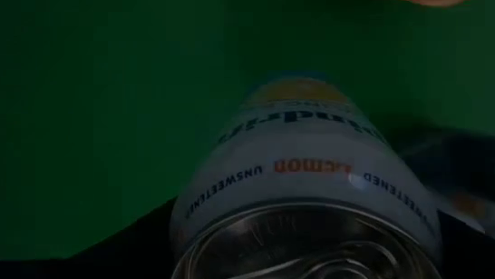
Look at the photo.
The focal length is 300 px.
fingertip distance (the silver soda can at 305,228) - 4.9 cm
